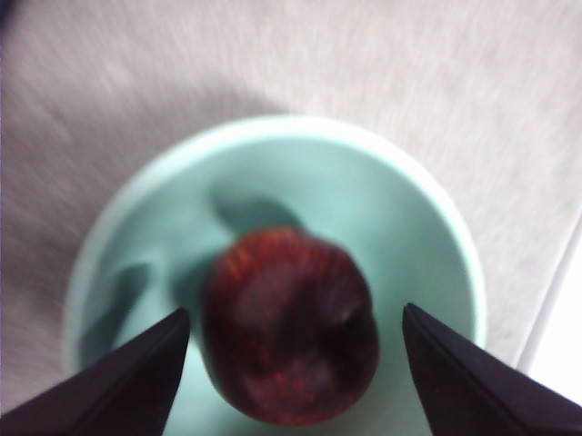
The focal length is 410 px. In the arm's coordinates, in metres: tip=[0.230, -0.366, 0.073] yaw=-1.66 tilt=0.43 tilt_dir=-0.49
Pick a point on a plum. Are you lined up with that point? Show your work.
Plum: pixel (290, 337)
Spot straight below the gripper: (301, 317)
Gap right in the picture ≈ -0.006 m
Gap up in the picture ≈ -0.002 m
Picture right, in the arm's axes = (cos(yaw), sin(yaw)) = (cos(-1.66), sin(-1.66)) = (-0.089, -0.996)
Picture up, in the arm's axes = (-sin(yaw), cos(yaw)) = (0.996, -0.089)
Move = gap right × picture right + gap up × picture up = -0.006 × (-0.089, -0.996) + (-0.002) × (0.996, -0.089) = (-0.001, 0.006) m
Goal = tip + move = (0.230, -0.366) + (-0.001, 0.006) = (0.229, -0.360) m
Distance to move = √((-0.001)² + 0.006²) = 0.006 m
Lined up (within 0.02 m)? 0.006 < 0.02, so yes
